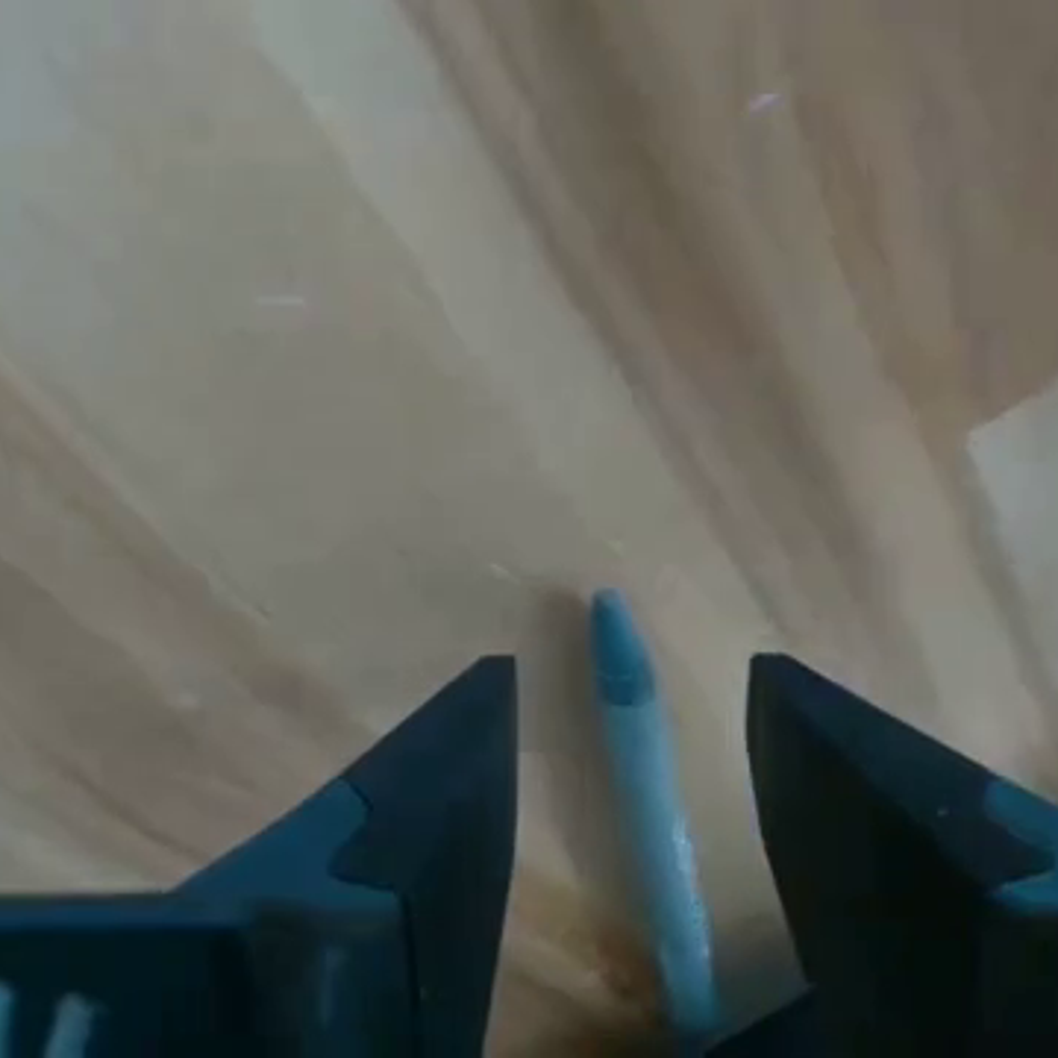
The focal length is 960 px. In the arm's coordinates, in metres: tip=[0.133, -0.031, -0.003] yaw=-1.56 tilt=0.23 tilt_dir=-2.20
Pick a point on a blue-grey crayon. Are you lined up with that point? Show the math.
Blue-grey crayon: at (633, 747)
Spot straight below the gripper: (621, 627)
Error right in the picture ≈ 0.003 m
Error up in the picture ≈ -0.019 m
Picture right, in the arm's axes = (cos(yaw), sin(yaw)) = (cos(-1.56), sin(-1.56)) = (0.011, -1.000)
Picture up, in the arm's axes = (-sin(yaw), cos(yaw)) = (1.000, 0.011)
Move = error right * picture right + error up * picture up = 0.003 * (0.011, -1.000) + (-0.019) * (1.000, 0.011) = (-0.019, -0.003) m
Goal = tip + move = (0.133, -0.031) + (-0.019, -0.003) = (0.114, -0.034) m
Distance to move = sqrt((-0.019)^2 + (-0.003)^2) = 0.019 m
Lined up (within 0.02 m)? 0.019 < 0.02, so yes
